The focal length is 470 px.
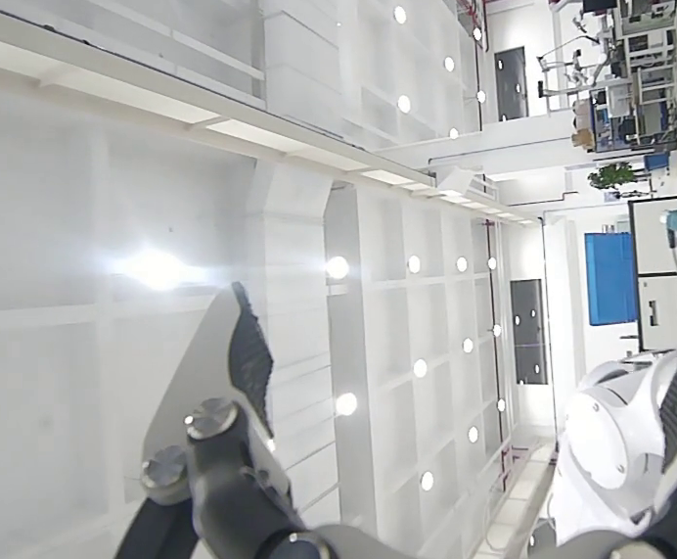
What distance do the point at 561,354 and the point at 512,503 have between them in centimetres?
206.1

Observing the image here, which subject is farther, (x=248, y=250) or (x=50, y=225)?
(x=248, y=250)

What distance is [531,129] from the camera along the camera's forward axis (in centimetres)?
474.0

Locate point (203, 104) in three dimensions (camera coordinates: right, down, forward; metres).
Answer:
(-0.794, -1.081, 3.098)

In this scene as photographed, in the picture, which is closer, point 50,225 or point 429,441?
point 50,225

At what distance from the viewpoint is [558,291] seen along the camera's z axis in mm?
5625

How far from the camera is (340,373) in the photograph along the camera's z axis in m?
4.593

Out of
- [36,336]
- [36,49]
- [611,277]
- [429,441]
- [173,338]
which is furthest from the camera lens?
[429,441]

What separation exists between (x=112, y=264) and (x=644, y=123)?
557.5 centimetres

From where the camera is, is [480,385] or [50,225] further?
[480,385]

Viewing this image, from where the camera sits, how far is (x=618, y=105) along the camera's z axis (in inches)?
190.24

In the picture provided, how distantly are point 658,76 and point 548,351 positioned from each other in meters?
3.670

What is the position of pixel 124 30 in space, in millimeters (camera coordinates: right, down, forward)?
(-1388, -1643, 3367)

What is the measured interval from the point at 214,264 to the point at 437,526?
414.0cm

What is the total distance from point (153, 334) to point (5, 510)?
46.03 inches

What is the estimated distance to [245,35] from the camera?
4123mm

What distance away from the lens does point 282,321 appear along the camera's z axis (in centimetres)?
387.8

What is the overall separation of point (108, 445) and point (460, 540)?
4.481 metres

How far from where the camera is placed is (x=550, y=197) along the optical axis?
5692 millimetres

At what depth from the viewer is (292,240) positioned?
3.969 metres

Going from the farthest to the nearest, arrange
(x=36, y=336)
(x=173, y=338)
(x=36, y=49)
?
(x=173, y=338), (x=36, y=336), (x=36, y=49)

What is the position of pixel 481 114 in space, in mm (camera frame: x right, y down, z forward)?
(2064, -2350, 6307)

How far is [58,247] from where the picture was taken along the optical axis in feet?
9.991
